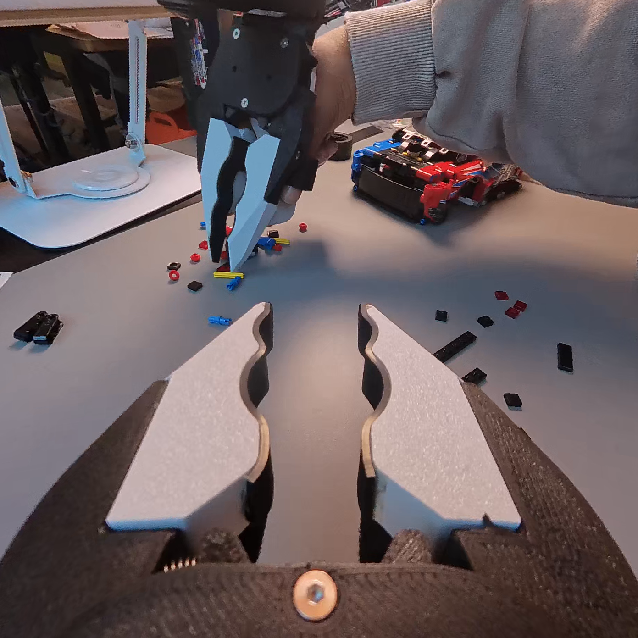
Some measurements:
If I'm looking through this camera, how far away is the point at x=297, y=490? Round it.
=> around 17 cm
quick check: the point at x=458, y=382 or the point at x=332, y=411 closer to cam?
=> the point at x=458, y=382
How far off is the point at x=490, y=35 from the point at x=297, y=490? Round it.
=> around 31 cm
